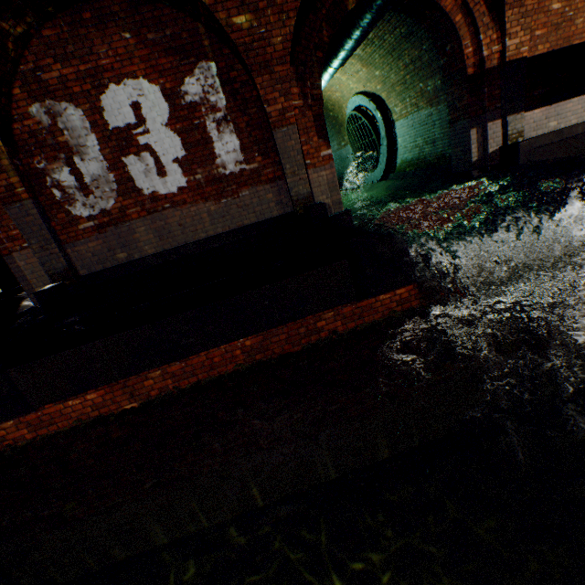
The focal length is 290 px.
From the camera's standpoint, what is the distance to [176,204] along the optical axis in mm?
5867

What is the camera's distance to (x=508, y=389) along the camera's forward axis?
623 centimetres

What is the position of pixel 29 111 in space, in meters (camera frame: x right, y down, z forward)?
(-4.51, -3.11, 5.02)

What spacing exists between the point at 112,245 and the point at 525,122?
938 cm

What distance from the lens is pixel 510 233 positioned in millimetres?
4984

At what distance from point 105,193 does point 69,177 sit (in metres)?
0.63

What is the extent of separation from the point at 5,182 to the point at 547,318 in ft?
33.2

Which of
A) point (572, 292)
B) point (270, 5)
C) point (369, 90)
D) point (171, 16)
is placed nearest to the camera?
point (270, 5)

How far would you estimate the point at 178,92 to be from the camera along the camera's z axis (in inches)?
209

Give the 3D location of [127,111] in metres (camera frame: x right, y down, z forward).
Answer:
(-2.97, -3.25, 5.27)

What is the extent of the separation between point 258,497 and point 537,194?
749 centimetres

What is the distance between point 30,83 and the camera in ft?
16.1

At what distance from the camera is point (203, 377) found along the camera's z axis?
15.2 ft

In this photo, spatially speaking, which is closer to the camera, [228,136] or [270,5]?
[270,5]

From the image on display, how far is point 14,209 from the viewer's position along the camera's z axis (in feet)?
17.2

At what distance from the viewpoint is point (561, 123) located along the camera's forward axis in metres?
6.80

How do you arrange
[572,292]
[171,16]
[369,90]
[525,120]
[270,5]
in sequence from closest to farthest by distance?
[270,5] → [171,16] → [572,292] → [525,120] → [369,90]

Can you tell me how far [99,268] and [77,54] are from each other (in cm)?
367

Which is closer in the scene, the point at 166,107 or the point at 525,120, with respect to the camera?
the point at 166,107

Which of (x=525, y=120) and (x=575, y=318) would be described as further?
(x=525, y=120)

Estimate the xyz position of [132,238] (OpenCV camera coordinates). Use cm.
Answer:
(-322, -110, 591)

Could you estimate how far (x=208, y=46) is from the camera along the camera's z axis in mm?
5184

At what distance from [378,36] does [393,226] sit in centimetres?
622
